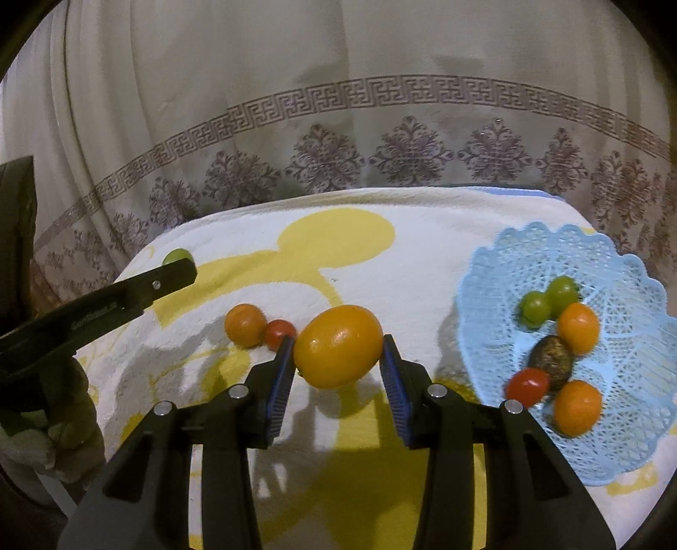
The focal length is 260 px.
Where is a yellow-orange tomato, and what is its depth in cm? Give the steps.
Location: (339, 346)
Endpoints: (301, 374), (376, 319)
Size in pixels = sqrt((376 - 301)^2 + (374 - 319)^2) = 93 px
Actual size: about 4.0 cm
Distance = focal length * actual size / size in pixels = 260 * 4.0 / 93 = 11.2 cm
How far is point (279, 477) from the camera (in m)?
0.132
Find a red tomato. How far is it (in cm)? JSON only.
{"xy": [529, 384], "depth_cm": 11.1}
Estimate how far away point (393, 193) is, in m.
0.352
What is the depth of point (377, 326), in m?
0.112
